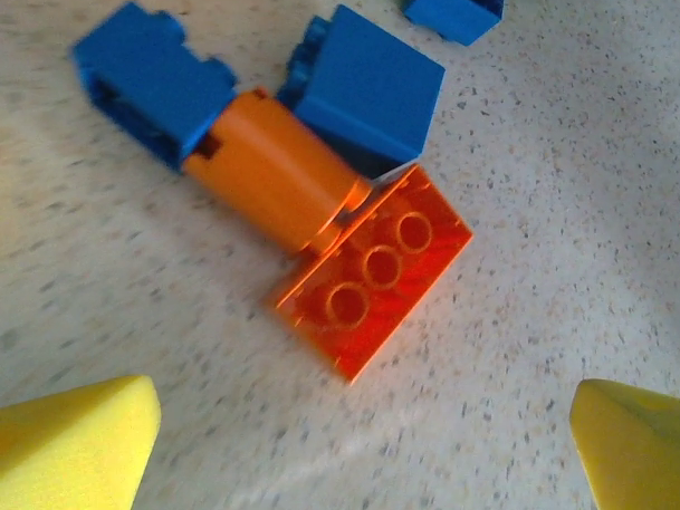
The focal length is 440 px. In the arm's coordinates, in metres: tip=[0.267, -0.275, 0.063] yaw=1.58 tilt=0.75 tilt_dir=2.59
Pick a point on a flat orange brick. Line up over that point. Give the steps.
Flat orange brick: at (379, 270)
Where the gripper would land: (292, 369)
Offset right in the image ≈ 0.020 m
Offset up in the image ≈ 0.031 m
Image right, in the arm's axes = (cos(yaw), sin(yaw)) = (cos(1.58), sin(1.58)) = (-0.009, 1.000)
Image up, in the arm's axes = (-sin(yaw), cos(yaw)) = (-1.000, -0.009)
Move = offset right × image right + offset up × image up = 0.020 × (-0.009, 1.000) + 0.031 × (-1.000, -0.009) = (-0.031, 0.020) m
New position = tip + move = (0.267, -0.275) + (-0.031, 0.020) = (0.236, -0.255) m
Distance to move = √((-0.031)² + 0.020²) = 0.037 m
Already lined up (within 0.02 m)? 0.037 ≥ 0.02, so no
